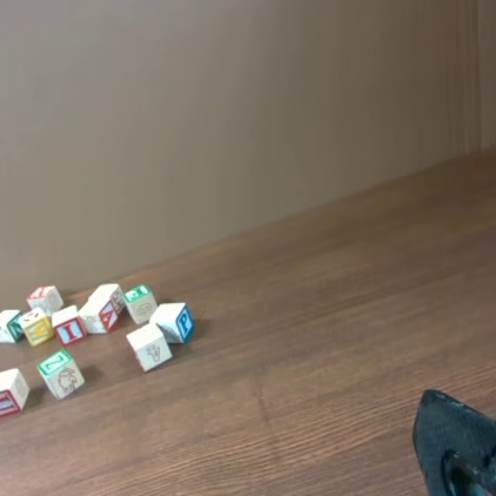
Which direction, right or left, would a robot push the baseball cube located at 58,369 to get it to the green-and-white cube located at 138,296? Right.
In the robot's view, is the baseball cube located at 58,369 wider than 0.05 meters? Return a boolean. False
